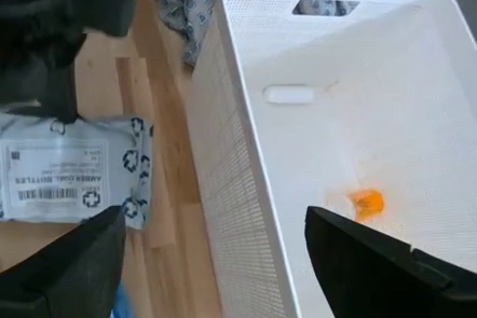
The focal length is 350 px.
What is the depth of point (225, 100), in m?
0.34
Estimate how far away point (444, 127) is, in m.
0.42
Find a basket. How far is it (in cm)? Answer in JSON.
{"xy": [397, 106], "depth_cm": 47.9}
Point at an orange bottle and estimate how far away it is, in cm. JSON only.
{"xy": [365, 202], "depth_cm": 50.8}
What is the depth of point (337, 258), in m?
0.09
